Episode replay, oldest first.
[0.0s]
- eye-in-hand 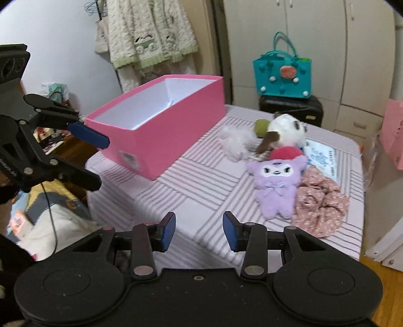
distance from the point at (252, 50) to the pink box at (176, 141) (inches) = 35.1
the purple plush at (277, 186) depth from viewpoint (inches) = 9.5
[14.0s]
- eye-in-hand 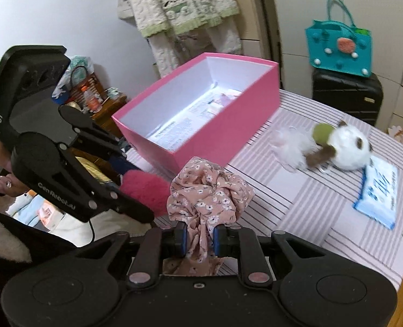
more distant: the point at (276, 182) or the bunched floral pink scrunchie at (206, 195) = point at (276, 182)
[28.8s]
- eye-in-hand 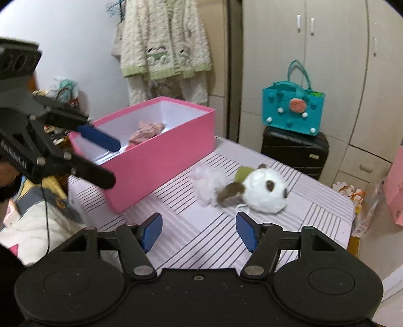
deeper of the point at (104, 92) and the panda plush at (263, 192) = point at (104, 92)
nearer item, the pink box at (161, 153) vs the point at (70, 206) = pink box at (161, 153)
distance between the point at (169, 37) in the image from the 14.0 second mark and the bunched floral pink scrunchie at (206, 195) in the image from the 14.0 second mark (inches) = 37.9
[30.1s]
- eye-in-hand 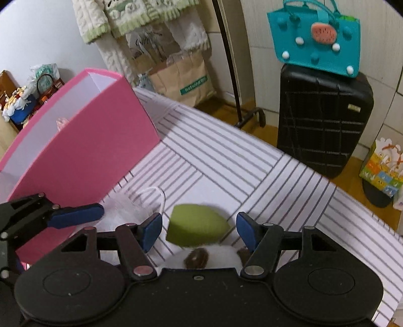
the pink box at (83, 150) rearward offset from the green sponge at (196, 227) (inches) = 1.3
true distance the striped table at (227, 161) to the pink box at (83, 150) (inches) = 6.2
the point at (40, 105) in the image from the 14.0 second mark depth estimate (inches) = 5.6
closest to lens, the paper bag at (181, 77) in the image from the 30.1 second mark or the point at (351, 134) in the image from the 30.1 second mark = point at (351, 134) in the image from the 30.1 second mark
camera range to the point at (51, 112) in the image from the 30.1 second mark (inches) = 10.1
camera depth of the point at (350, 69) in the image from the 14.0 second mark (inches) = 23.9
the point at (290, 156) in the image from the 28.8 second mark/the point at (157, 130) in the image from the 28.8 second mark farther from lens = point at (290, 156) in the image from the 28.8 second mark
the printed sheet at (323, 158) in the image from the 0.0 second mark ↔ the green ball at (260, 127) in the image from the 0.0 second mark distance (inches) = 5.6
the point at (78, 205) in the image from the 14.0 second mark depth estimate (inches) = 4.7
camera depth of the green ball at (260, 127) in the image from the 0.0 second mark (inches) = 14.3
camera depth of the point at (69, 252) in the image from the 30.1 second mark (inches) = 2.4
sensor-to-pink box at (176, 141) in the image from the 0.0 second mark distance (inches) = 13.6
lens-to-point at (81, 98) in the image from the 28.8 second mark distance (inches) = 45.3
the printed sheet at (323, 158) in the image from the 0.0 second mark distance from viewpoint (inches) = 11.6
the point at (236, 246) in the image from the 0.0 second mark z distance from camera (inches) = 4.2
